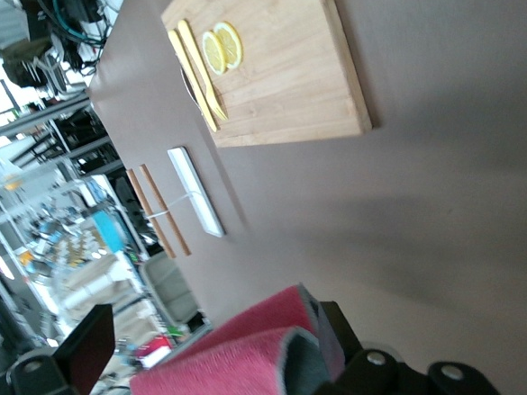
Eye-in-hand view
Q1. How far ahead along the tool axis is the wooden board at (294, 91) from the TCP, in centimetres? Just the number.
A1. 24.7

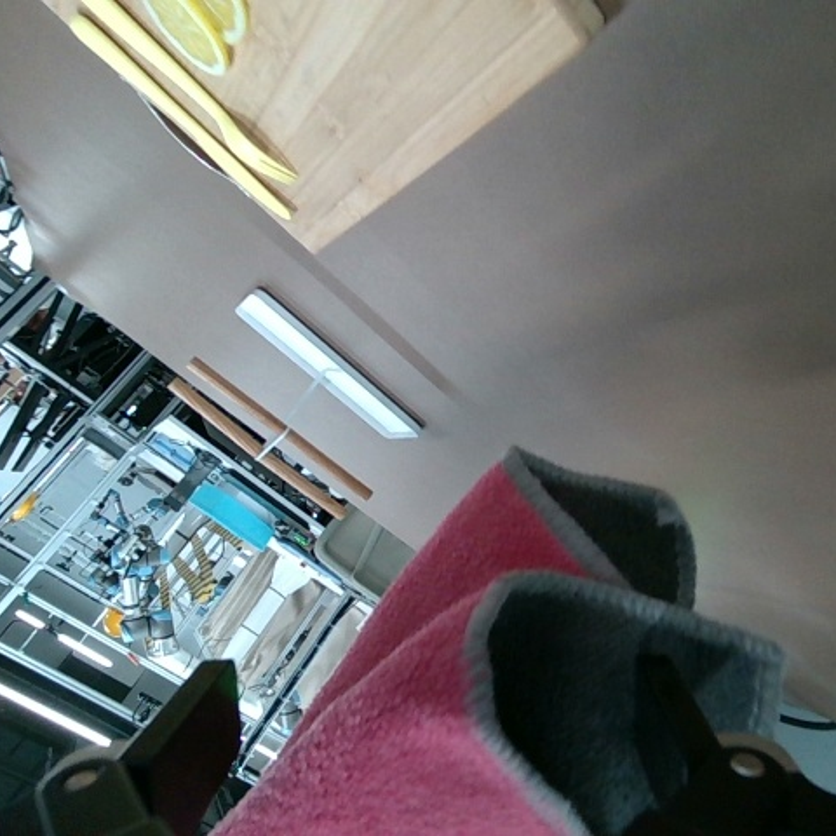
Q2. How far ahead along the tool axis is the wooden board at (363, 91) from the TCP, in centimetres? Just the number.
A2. 20.3

